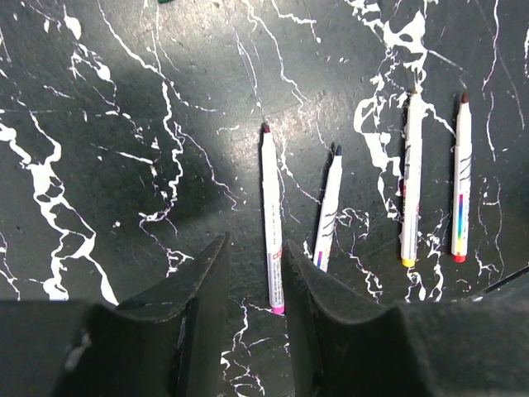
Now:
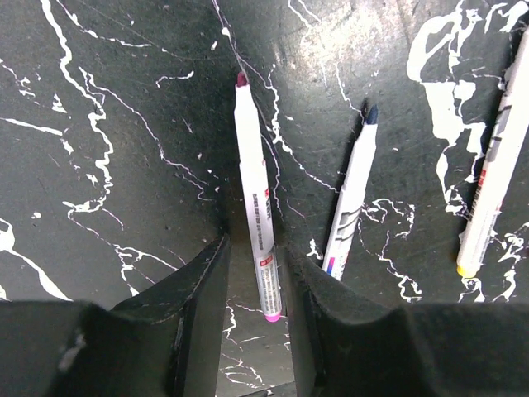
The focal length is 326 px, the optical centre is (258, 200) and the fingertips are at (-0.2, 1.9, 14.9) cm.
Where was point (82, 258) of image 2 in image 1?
[139, 262]
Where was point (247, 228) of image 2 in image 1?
[263, 231]
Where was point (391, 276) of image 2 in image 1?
[359, 272]
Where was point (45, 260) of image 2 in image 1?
[111, 265]
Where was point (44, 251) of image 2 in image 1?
[113, 256]
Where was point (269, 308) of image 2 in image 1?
[277, 298]
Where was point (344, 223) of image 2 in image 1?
[326, 223]
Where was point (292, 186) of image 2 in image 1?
[292, 199]
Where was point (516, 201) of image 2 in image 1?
[427, 209]
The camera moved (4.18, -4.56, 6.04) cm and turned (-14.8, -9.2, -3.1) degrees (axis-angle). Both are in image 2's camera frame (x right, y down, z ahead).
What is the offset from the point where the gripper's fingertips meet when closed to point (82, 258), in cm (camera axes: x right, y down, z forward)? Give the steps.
In image 1: (139, 262)
Lens distortion: small
Without the rotation = (139, 262) rotated by (14.8, 9.2, 3.1) degrees = (196, 171)
Disparity in x = 196 − 82 = 114 px
Pixels from centre = 196 − 258 = -62 px
Depth = (focal length × move right − pixels from centre × move ahead) / disparity = (326 × 4.18 − (-62) × 6.04) / 114 = (1362.68 − (-374.48)) / 114 = 1737.16 / 114 = 15.2 cm
Right of the camera = (x − centre x) × depth / focal length = (82 − 258) × 15.2 / 326 = -8.2 cm
Down from the camera = (y − centre y) × depth / focal length = (258 − 200) × 15.2 / 326 = 2.7 cm
Offset = (right, down, depth) − fingertips = (-8.2, 2.7, 15.2) − (-0.2, 1.9, 14.9) = (-8.0, 0.8, 0.3) cm
Between the fingers? no
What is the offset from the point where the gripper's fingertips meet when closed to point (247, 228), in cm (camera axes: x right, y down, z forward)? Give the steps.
In image 1: (263, 231)
Lens distortion: small
Without the rotation = (263, 231) rotated by (14.8, 9.2, 3.1) degrees = (317, 148)
Disparity in y = 148 − 228 = -80 px
Pixels from centre = 148 − 200 = -52 px
Depth = (focal length × move down − pixels from centre × move ahead) / disparity = (326 × (-4.56) − (-52) × 6.04) / (-80) = (-1486.56 − (-314.08)) / (-80) = -1172.48 / (-80) = 14.7 cm
Right of the camera = (x − centre x) × depth / focal length = (247 − 258) × 14.7 / 326 = -0.5 cm
Down from the camera = (y − centre y) × depth / focal length = (228 − 200) × 14.7 / 326 = 1.3 cm
Offset = (right, down, depth) − fingertips = (-0.5, 1.3, 14.7) − (-0.2, 1.9, 14.9) = (-0.3, -0.6, -0.2) cm
Between the fingers? yes
